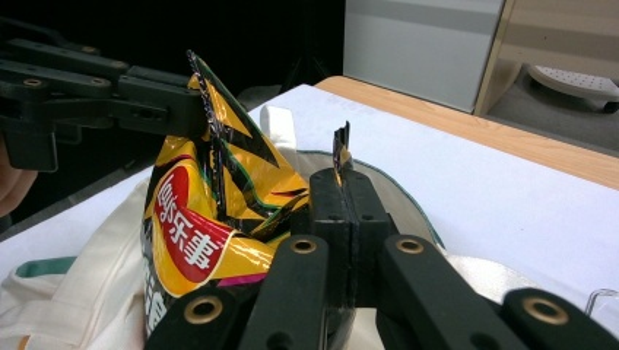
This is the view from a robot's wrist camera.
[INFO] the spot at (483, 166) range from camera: 36.2 cm
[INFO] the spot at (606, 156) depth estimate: 38.3 cm
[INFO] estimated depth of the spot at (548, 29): 110.6 cm
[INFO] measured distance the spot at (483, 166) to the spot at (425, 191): 8.4 cm
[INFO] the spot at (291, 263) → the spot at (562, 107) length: 192.1 cm
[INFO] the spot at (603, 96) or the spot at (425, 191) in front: the spot at (425, 191)
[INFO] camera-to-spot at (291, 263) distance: 6.3 cm
